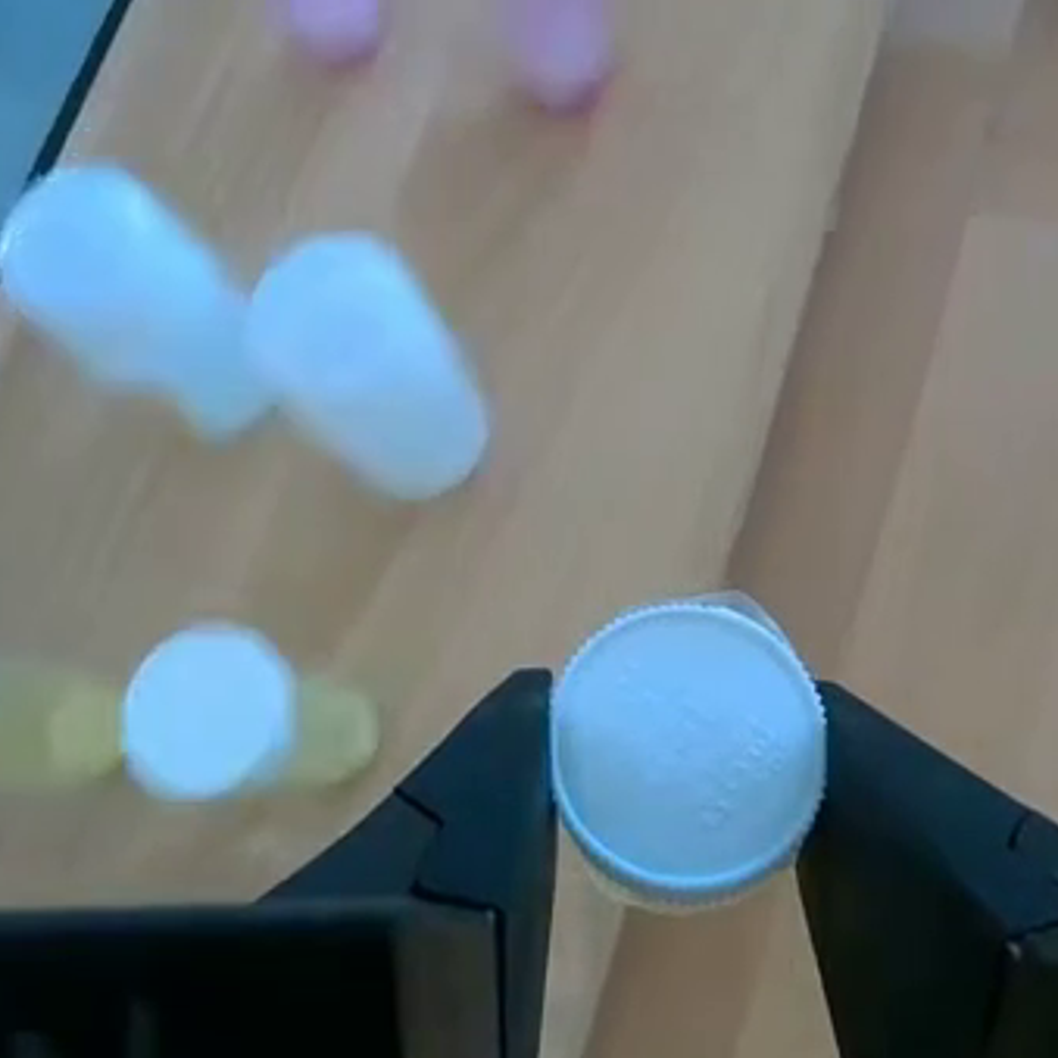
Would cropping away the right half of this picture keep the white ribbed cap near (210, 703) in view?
yes
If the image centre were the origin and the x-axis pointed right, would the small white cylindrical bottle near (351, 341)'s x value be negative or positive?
negative
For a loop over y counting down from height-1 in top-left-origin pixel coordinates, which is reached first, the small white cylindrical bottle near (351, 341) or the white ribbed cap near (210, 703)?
the white ribbed cap
